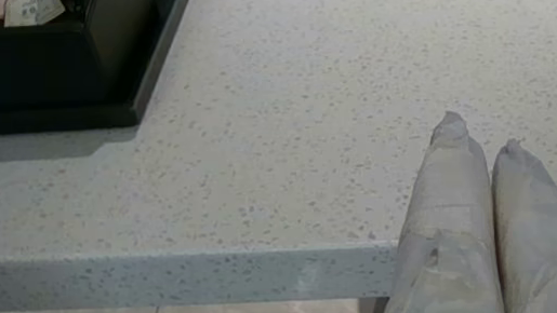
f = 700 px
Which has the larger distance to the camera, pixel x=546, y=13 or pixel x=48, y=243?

Pixel x=546, y=13

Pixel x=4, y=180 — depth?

38.7 centimetres

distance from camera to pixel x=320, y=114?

38.8 centimetres

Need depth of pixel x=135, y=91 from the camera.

40.9 centimetres

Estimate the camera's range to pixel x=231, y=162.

37.0 centimetres

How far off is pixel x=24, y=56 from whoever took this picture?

40.3 centimetres

